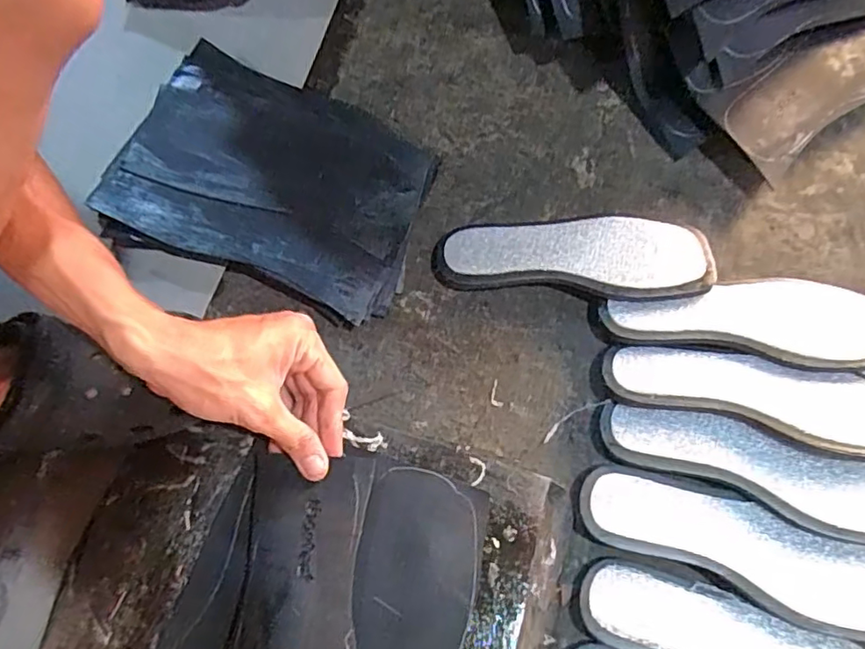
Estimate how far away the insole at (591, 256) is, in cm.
51.4
